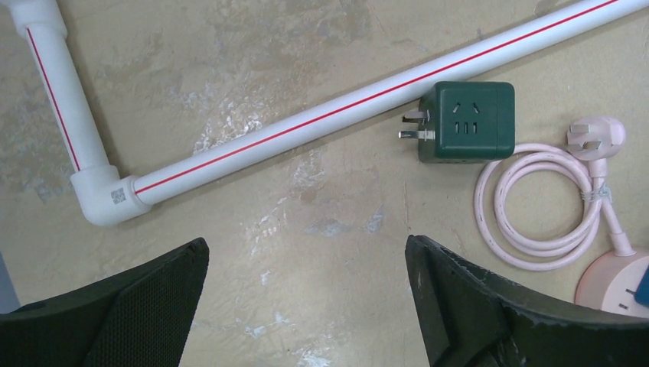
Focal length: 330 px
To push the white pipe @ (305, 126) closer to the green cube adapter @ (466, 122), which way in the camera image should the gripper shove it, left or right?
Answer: right
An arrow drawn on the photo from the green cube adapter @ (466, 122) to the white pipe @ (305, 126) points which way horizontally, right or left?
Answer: left
